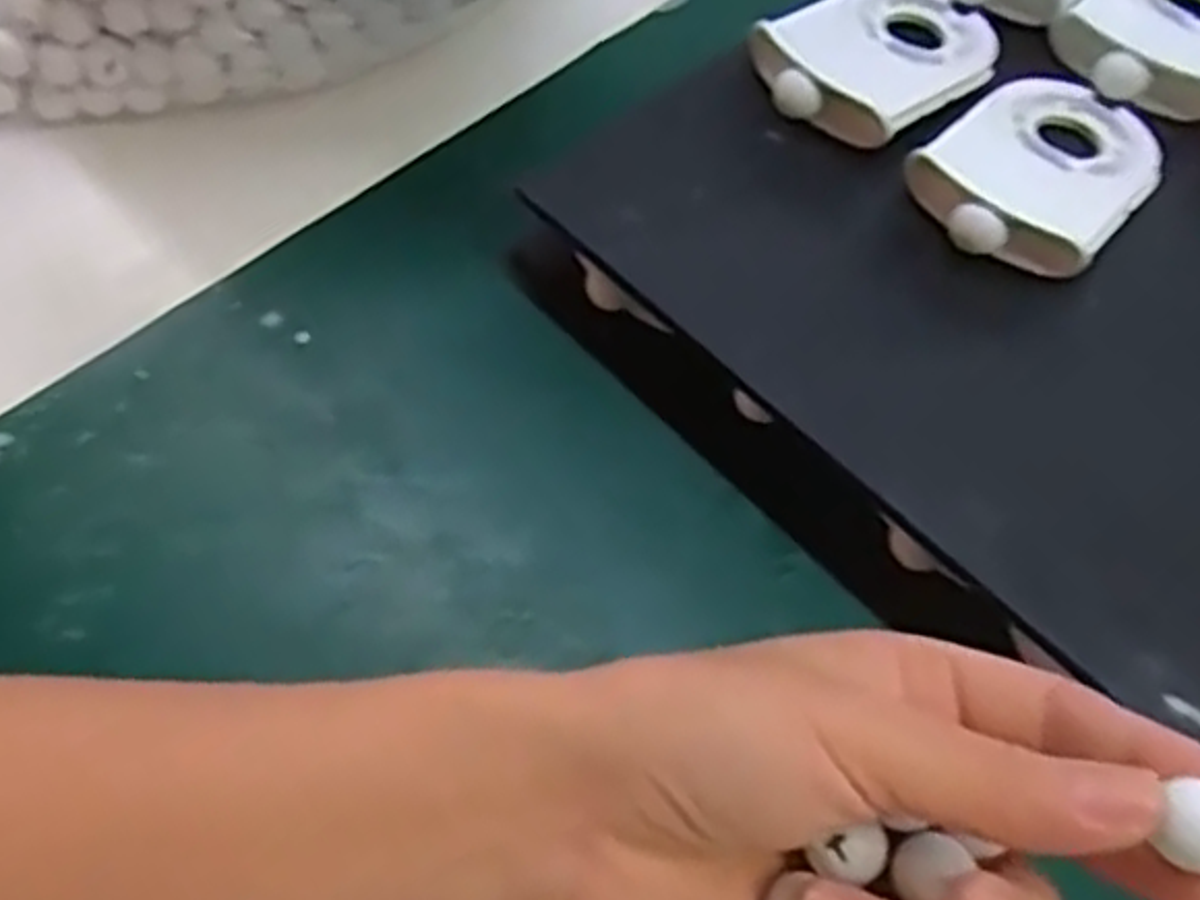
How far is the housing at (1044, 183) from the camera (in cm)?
37.4
